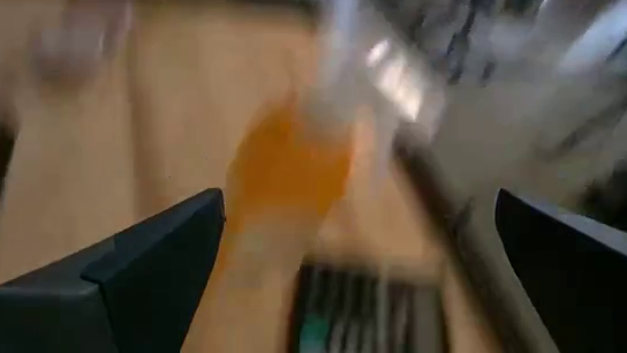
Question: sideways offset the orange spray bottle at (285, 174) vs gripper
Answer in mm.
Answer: left 45mm

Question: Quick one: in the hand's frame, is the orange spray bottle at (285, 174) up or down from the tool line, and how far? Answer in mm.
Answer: down 54mm

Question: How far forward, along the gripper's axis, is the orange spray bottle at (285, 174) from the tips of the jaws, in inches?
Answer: 5.4in

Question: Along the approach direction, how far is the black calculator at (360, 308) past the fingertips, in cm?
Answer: 18.0cm

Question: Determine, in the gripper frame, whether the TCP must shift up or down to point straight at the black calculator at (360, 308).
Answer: down

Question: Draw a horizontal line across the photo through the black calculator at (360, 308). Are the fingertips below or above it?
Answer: above

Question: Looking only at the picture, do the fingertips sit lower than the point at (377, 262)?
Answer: no

